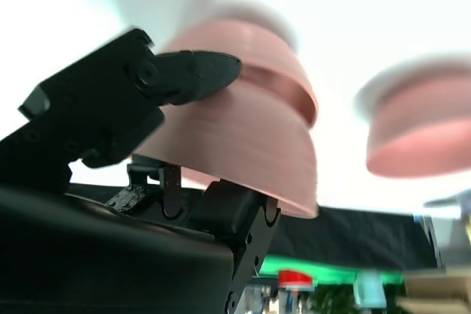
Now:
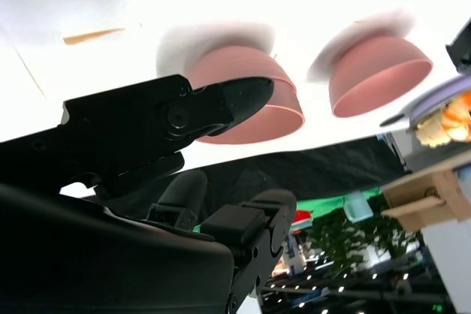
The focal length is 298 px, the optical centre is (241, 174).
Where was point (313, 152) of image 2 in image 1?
[336, 211]
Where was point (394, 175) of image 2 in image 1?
[422, 266]
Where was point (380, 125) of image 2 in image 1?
[424, 205]
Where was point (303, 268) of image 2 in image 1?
out of view
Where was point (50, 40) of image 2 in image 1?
out of view
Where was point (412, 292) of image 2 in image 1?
out of view
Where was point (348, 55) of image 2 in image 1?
[404, 95]
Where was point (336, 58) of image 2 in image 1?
[387, 96]
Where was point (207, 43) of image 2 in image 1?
[211, 14]
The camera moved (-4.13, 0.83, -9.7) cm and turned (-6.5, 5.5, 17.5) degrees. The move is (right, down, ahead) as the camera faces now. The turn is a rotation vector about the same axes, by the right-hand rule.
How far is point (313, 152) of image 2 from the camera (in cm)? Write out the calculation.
Match in image 1: (336, 211)
Lens distortion: small
Without the rotation = (336, 211) rotated by (6.5, -5.5, -17.5) degrees = (307, 152)
Disparity in x = 307 - 313 = -6 px, too small to triangulate
Depth by eye: about 96.0 cm
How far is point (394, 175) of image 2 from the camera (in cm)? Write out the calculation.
Match in image 1: (422, 266)
Lens distortion: small
Without the rotation = (422, 266) rotated by (6.5, -5.5, -17.5) degrees = (395, 177)
Disparity in y = 177 - 175 = 2 px, too small to triangulate
Depth by eye: about 102.2 cm
